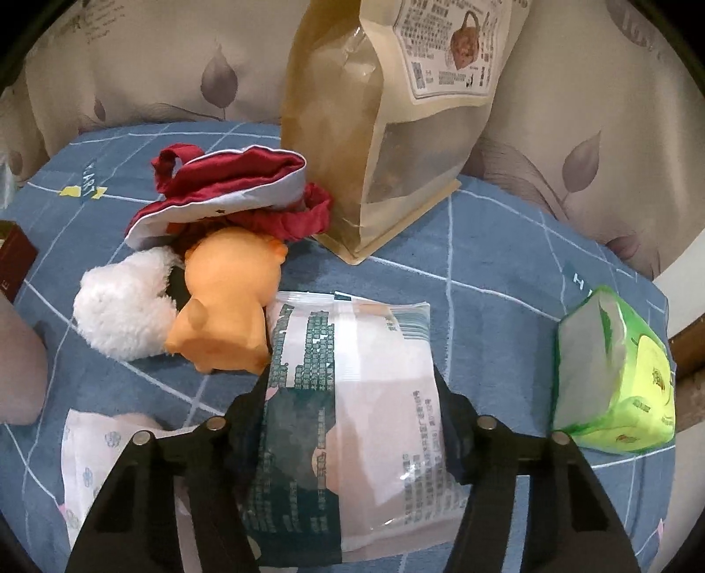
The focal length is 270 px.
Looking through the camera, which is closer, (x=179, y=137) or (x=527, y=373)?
(x=527, y=373)

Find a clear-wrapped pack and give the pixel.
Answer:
(353, 397)

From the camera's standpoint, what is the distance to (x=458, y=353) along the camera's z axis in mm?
151

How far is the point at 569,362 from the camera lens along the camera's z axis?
138 millimetres

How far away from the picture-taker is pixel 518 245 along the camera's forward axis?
0.702 ft

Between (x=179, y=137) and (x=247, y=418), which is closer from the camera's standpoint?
(x=247, y=418)

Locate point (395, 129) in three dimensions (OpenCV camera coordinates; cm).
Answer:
(2.0, -7.7, 10.4)

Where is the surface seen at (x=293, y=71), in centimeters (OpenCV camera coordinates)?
(-2.9, -11.5, 9.9)

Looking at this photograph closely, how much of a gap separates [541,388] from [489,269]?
3.91 inches

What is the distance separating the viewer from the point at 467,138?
0.176m

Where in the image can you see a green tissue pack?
(617, 375)

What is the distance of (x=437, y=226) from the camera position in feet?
0.678

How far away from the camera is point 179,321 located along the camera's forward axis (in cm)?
9.8

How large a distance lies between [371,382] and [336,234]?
0.103 m

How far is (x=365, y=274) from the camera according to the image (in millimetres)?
171

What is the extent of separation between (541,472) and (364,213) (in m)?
0.142

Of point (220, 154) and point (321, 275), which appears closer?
point (220, 154)

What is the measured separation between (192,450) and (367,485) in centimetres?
5.5

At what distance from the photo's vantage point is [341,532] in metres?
0.064

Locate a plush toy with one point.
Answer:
(220, 318)

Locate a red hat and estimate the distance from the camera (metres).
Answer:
[229,185], 0.098 metres

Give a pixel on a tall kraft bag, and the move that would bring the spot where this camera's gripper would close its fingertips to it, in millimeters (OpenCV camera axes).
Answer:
(379,146), offset (12, -105, -22)
